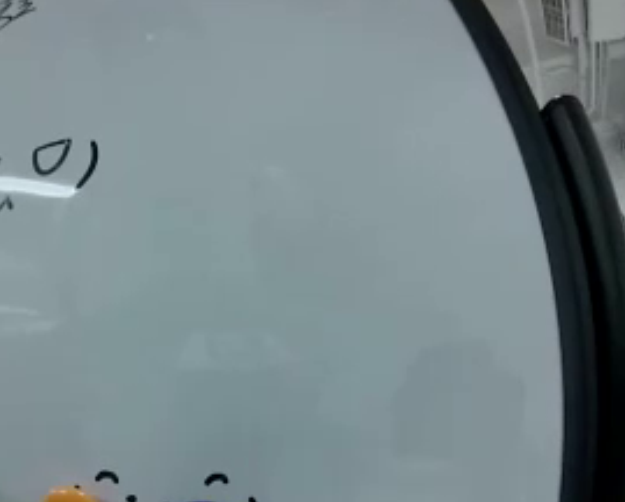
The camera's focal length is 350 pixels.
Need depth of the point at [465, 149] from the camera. about 6.1 inches
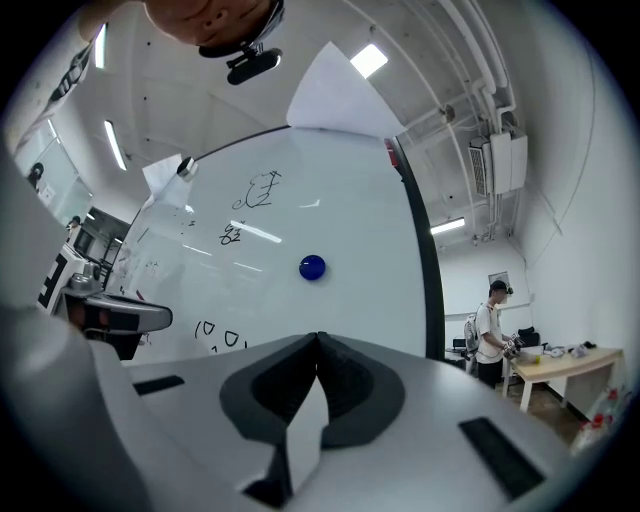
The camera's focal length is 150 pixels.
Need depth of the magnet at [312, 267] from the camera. about 6.4 inches
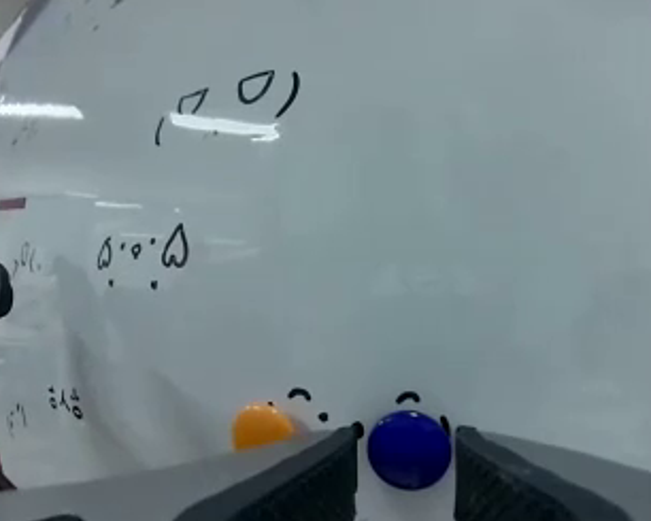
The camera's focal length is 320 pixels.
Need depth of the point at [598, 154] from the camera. about 3.4 inches
